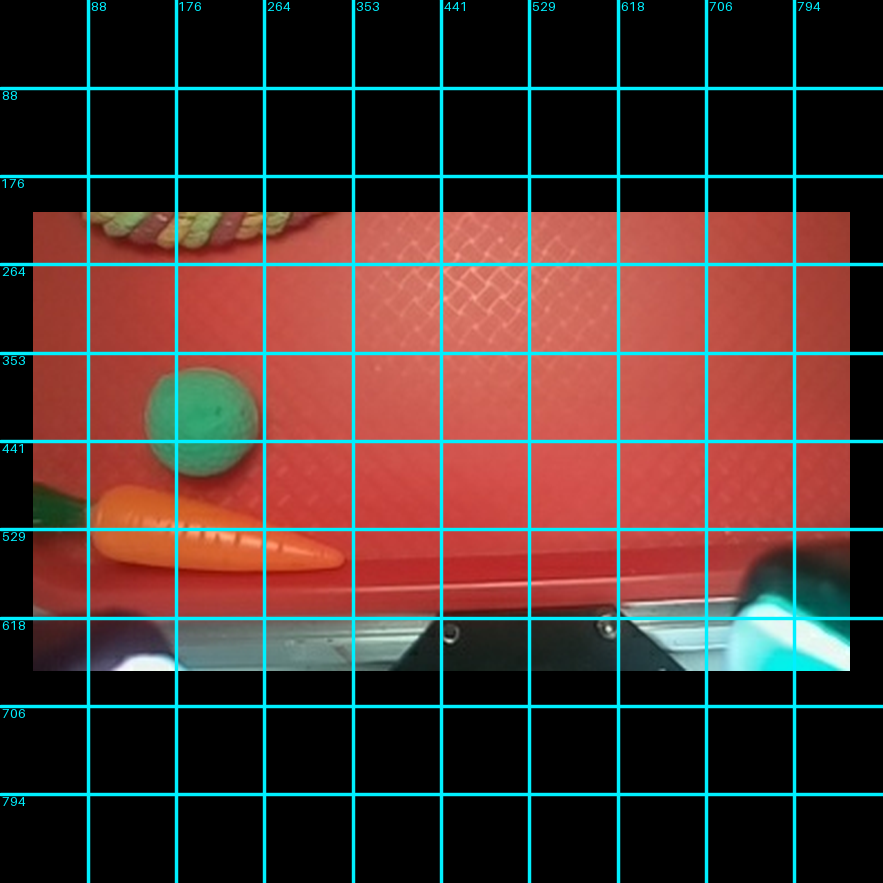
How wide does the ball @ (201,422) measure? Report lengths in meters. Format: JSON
{"result_m": 0.038}
